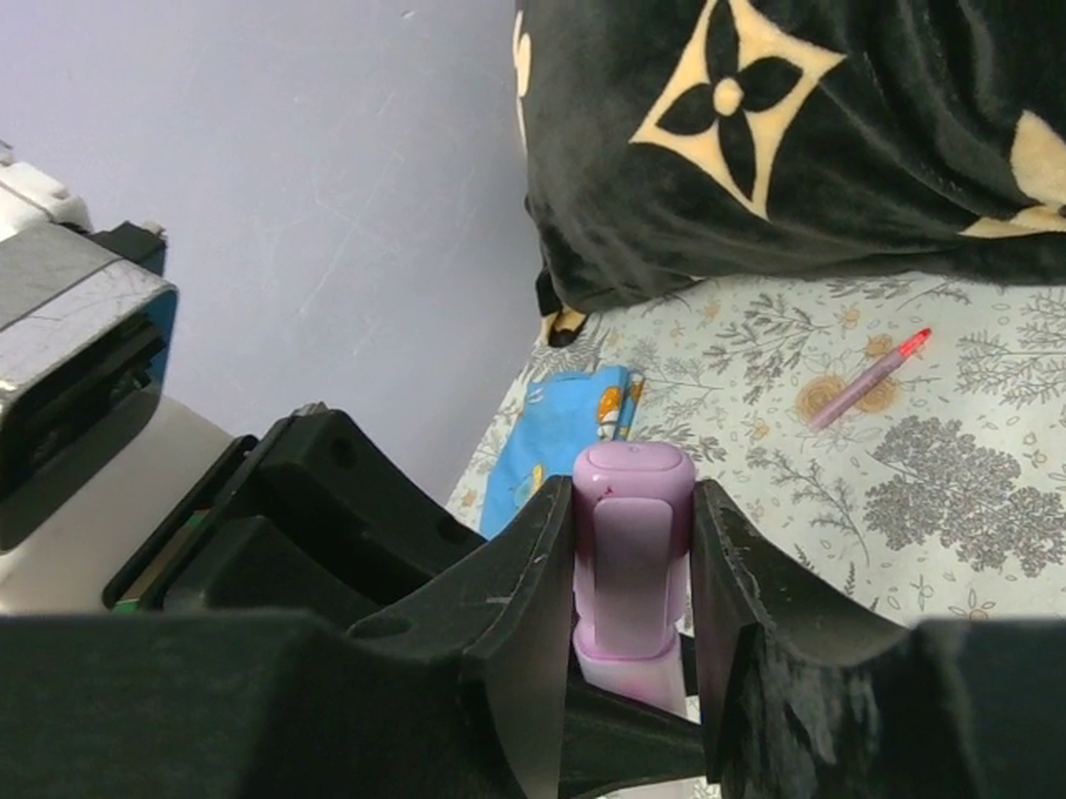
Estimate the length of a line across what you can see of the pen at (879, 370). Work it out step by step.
Real size ≈ 10.4 cm
Edges: (812, 429), (928, 329)
Size in the image = √((928 - 812)² + (429 - 329)²) = 153 px
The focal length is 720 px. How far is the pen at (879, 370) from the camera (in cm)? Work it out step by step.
Distance from the camera = focal length × real size / size in the image = 720 × 10.4 / 153 = 48.9 cm
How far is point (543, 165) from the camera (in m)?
0.597
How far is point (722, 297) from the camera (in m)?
0.642
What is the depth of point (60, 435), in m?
0.118
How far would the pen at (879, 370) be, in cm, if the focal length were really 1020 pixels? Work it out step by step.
Distance from the camera = focal length × real size / size in the image = 1020 × 10.4 / 153 = 69.3 cm
